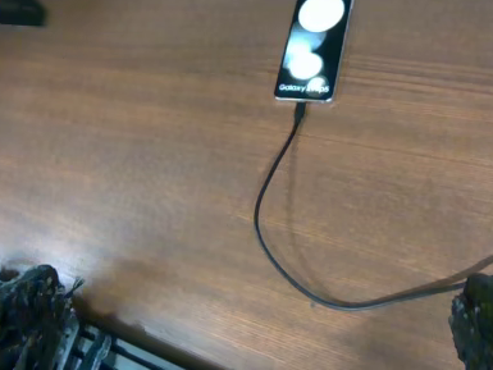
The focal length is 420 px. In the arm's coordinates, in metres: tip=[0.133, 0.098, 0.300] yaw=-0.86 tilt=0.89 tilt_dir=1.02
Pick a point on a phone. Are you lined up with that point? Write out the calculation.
Phone: at (311, 58)
Going straight down, the gripper lands at: (391, 310)
Gap right in the picture: about -0.060 m
Gap up in the picture: about 0.273 m
Picture right, in the arm's axes = (cos(yaw), sin(yaw)) = (cos(-0.86), sin(-0.86)) = (0.652, -0.758)
Picture up, in the arm's axes = (-sin(yaw), cos(yaw)) = (0.758, 0.652)
Move = gap right * picture right + gap up * picture up = -0.060 * (0.652, -0.758) + 0.273 * (0.758, 0.652) = (0.168, 0.223) m
Goal = tip + move = (0.133, 0.098) + (0.168, 0.223) = (0.301, 0.321) m
Length of the move = sqrt(0.168^2 + 0.223^2) = 0.279 m
Lined up (within 0.02 m)? 0.279 >= 0.02, so no
